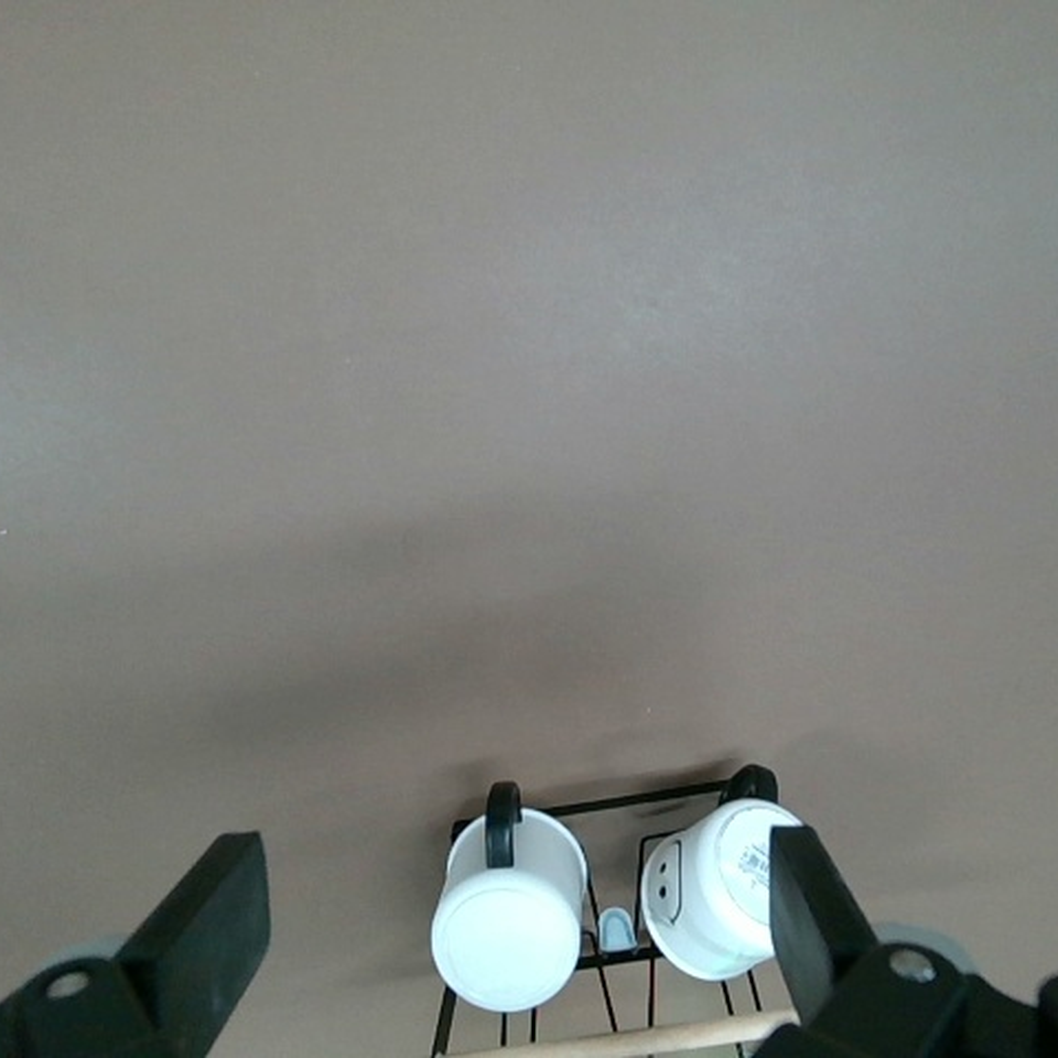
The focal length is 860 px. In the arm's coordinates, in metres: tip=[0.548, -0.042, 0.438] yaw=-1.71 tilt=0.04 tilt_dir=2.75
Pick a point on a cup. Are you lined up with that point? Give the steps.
Cup: at (505, 935)
Going straight down, the gripper lands at: (560, 524)
Error right in the picture ≈ -0.033 m
Error up in the picture ≈ -0.218 m
Picture right, in the arm's axes = (cos(yaw), sin(yaw)) = (cos(-1.71), sin(-1.71)) = (-0.139, -0.990)
Picture up, in the arm's axes = (-sin(yaw), cos(yaw)) = (0.990, -0.139)
Move = error right * picture right + error up * picture up = -0.033 * (-0.139, -0.990) + (-0.218) * (0.990, -0.139) = (-0.211, 0.063) m
Goal = tip + move = (0.548, -0.042) + (-0.211, 0.063) = (0.337, 0.021) m
Distance to move = sqrt((-0.211)^2 + 0.063^2) = 0.220 m
Lined up (within 0.02 m)? 0.220 >= 0.02, so no
